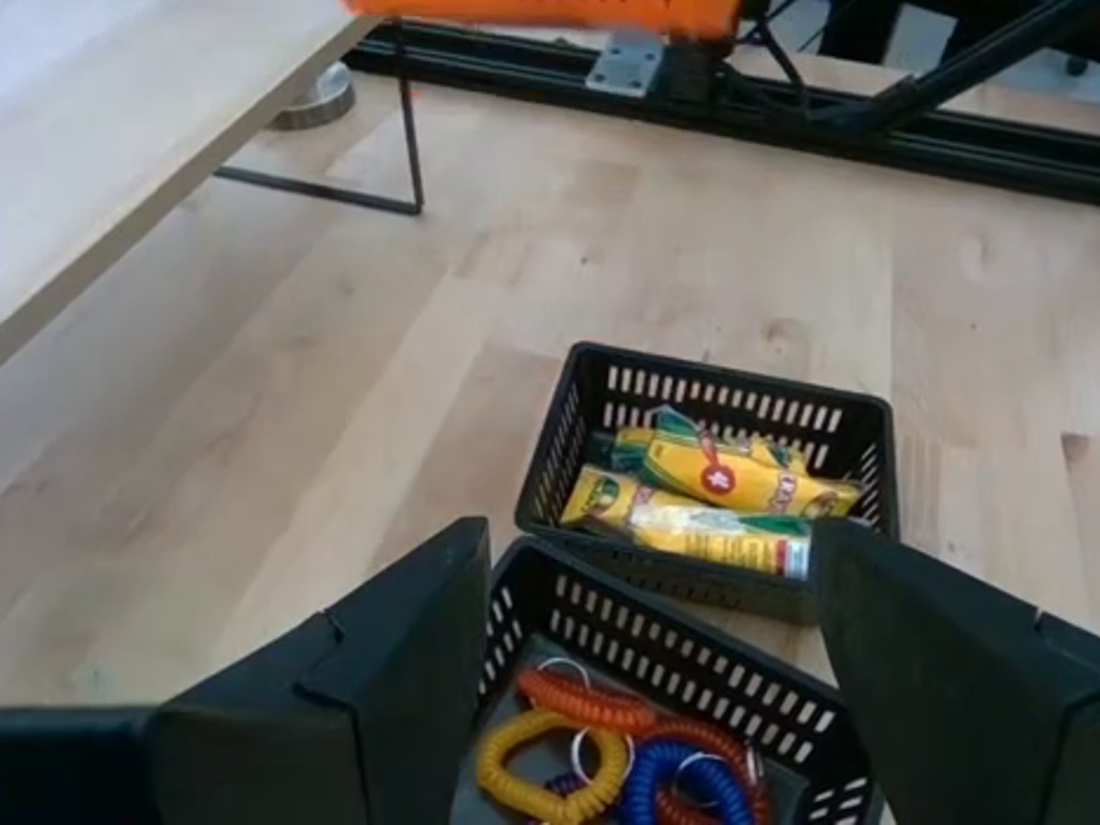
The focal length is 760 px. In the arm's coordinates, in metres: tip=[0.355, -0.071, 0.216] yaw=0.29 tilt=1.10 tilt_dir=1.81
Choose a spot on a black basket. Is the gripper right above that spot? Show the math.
Black basket: at (621, 381)
Spot straight below the gripper: below the picture
Offset right in the picture ~ 0.027 m
Offset up in the picture ~ 0.211 m
Picture right, in the arm's axes = (cos(yaw), sin(yaw)) = (cos(0.29), sin(0.29)) = (0.958, 0.286)
Picture up, in the arm's axes = (-sin(yaw), cos(yaw)) = (-0.286, 0.958)
Move = offset right * picture right + offset up * picture up = 0.027 * (0.958, 0.286) + 0.211 * (-0.286, 0.958) = (-0.034, 0.210) m
Target = tip + move = (0.355, -0.071) + (-0.034, 0.210) = (0.321, 0.139) m
Length of the move = sqrt((-0.034)**2 + 0.210**2) = 0.213 m
Lined up (within 0.02 m)? 0.213 >= 0.02, so no
